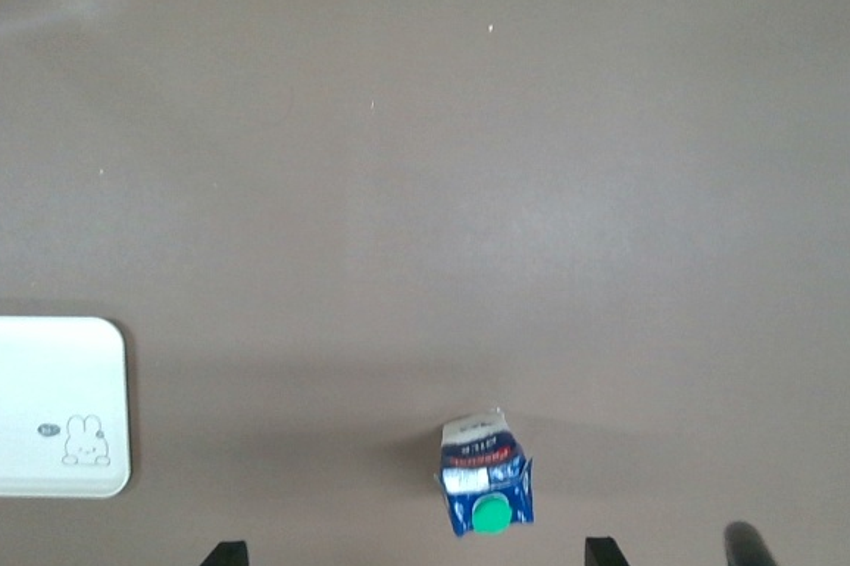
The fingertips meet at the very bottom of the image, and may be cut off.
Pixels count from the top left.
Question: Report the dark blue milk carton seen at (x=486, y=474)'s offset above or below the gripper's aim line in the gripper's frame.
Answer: down by 93 millimetres

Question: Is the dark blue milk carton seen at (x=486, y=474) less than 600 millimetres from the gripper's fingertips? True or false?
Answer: true

